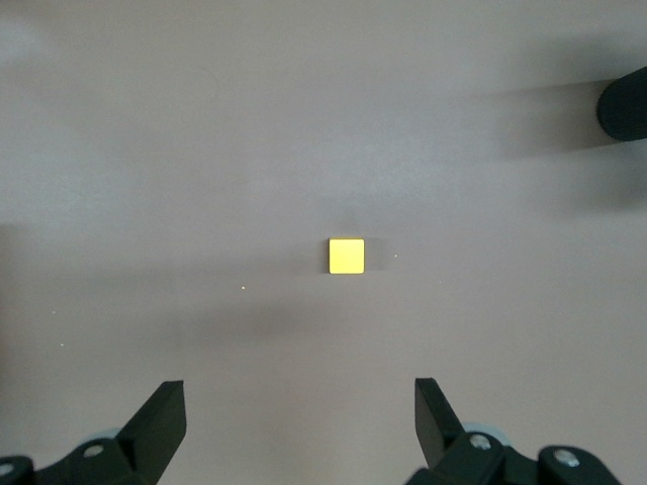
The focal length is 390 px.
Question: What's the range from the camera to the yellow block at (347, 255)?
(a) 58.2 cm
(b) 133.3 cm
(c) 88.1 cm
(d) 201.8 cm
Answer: (a)

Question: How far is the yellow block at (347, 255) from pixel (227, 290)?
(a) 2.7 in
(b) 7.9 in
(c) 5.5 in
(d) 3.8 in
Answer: (b)

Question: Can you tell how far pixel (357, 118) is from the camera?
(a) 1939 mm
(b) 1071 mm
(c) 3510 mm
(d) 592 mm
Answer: (d)

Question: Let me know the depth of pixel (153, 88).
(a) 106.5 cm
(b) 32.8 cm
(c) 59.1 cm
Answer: (c)

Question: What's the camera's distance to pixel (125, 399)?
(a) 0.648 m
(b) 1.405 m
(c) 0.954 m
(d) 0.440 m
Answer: (a)

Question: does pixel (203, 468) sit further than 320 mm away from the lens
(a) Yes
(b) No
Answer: (a)

